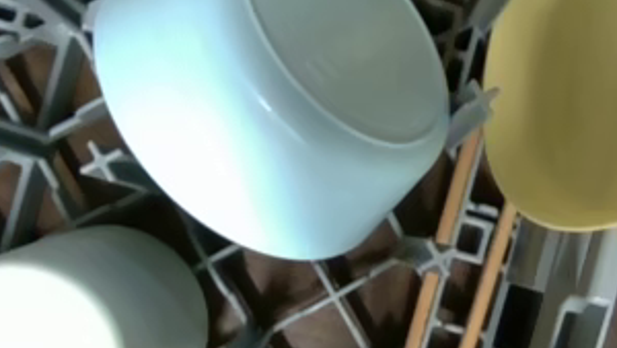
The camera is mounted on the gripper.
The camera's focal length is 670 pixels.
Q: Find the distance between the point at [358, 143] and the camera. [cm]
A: 19.6 centimetres
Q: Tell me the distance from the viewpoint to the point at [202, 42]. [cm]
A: 19.0 centimetres
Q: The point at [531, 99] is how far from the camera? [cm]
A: 25.5 centimetres
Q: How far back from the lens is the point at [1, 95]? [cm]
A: 30.4 centimetres
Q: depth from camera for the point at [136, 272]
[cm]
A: 23.8 centimetres
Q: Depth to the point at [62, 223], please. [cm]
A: 30.4 centimetres
